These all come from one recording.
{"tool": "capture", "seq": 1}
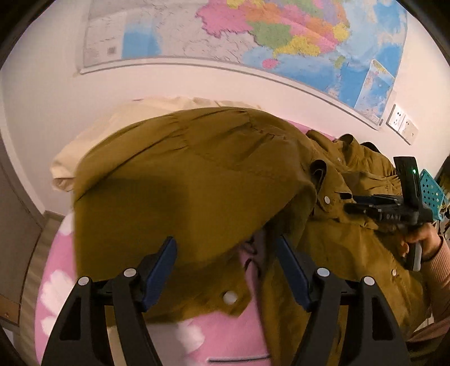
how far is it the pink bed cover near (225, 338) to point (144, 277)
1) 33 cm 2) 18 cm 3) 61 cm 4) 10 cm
4)
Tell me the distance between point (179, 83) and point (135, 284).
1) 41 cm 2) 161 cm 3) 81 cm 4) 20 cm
1)
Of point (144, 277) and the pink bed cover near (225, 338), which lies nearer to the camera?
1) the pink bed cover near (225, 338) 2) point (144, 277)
2)
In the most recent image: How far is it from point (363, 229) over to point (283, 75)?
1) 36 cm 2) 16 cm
1)
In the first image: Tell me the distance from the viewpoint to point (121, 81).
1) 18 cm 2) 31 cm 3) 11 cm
2)
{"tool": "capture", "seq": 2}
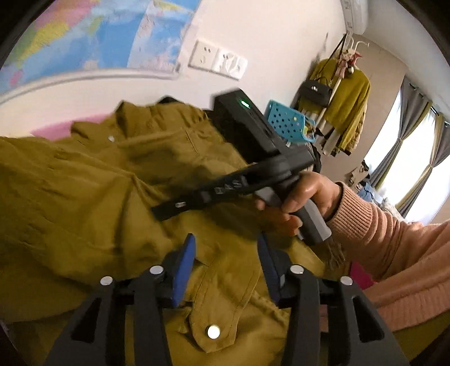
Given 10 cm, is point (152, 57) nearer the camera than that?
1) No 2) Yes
1)
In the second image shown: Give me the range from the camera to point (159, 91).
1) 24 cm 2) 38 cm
2)
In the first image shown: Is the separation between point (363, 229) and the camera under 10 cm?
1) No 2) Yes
1)
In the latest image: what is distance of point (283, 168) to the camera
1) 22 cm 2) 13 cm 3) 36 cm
2)
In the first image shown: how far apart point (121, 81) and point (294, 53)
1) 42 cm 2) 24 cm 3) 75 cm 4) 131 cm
1)
